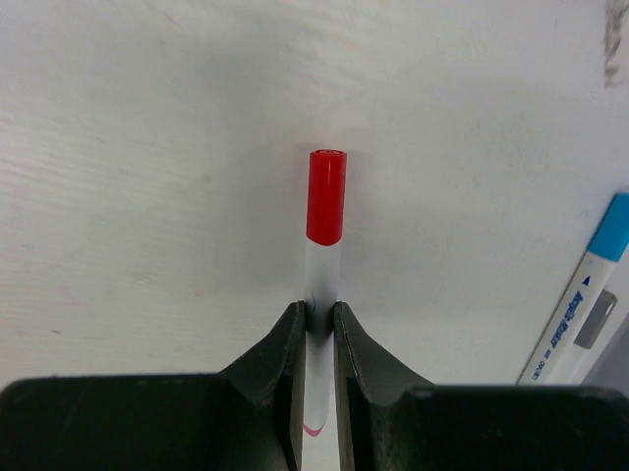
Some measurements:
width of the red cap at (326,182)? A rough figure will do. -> 1 cm
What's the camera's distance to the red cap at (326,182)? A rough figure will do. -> 12 cm
